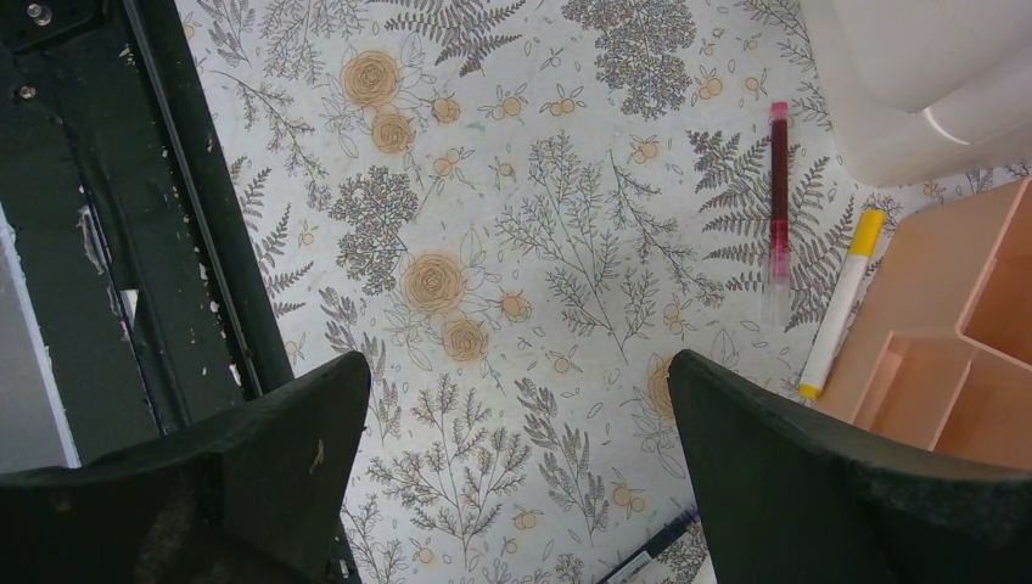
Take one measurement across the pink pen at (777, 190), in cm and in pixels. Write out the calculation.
Actual size ≈ 14.1 cm
Edges: (777, 102), (777, 325)
Apparent size = 325 − 102 = 223 px
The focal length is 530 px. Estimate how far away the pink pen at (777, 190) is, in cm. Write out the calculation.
Depth = focal length × actual size ÷ apparent size = 530 × 14.1 ÷ 223 = 33.5 cm
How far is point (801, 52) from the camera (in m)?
0.34
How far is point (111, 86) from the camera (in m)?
0.37
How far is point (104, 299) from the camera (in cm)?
35.2
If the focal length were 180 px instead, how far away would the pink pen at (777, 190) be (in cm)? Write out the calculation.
Depth = focal length × actual size ÷ apparent size = 180 × 14.1 ÷ 223 = 11.4 cm
